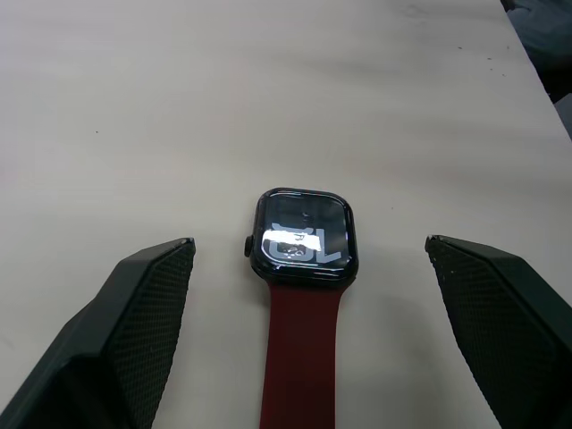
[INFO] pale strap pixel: not in this picture
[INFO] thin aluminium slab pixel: not found
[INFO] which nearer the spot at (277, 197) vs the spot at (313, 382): spot at (313, 382)
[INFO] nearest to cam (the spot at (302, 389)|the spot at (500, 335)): spot at (500, 335)
